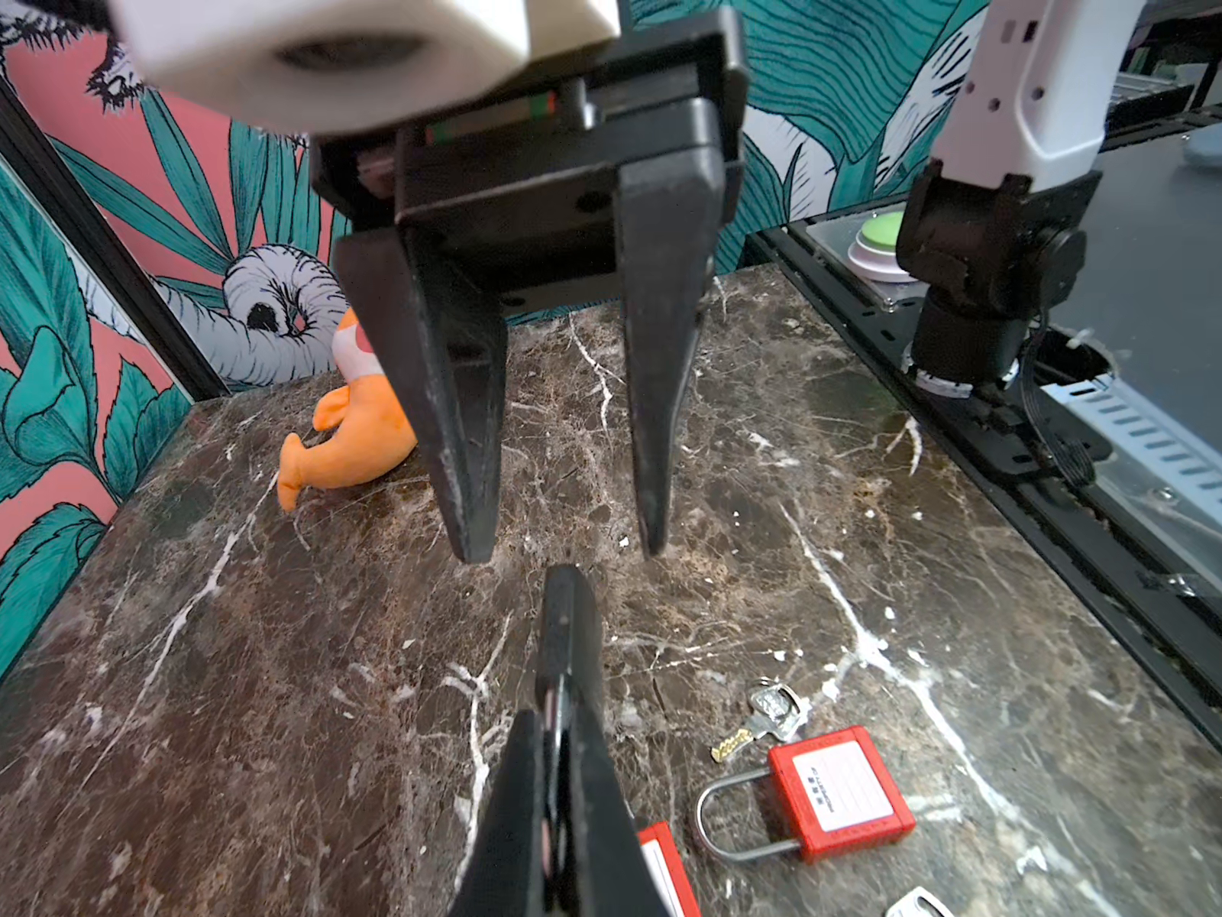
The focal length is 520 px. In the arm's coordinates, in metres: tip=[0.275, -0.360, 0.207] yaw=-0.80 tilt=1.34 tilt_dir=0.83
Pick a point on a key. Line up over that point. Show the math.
Key: at (775, 708)
Where the gripper would land: (551, 739)
Error right in the image ≈ 0.071 m
Error up in the image ≈ 0.077 m
Image right, in the arm's axes = (cos(yaw), sin(yaw)) = (cos(-0.80), sin(-0.80)) = (0.697, -0.717)
Image up, in the arm's axes = (-sin(yaw), cos(yaw)) = (0.717, 0.697)
Move = error right · image right + error up · image up = 0.071 · (0.697, -0.717) + 0.077 · (0.717, 0.697) = (0.105, 0.003) m
New position = tip + move = (0.275, -0.360) + (0.105, 0.003) = (0.380, -0.357) m
Length of the move = √(0.105² + 0.003²) = 0.105 m
Lined up before the move (within 0.02 m)? 0.105 ≥ 0.02, so no
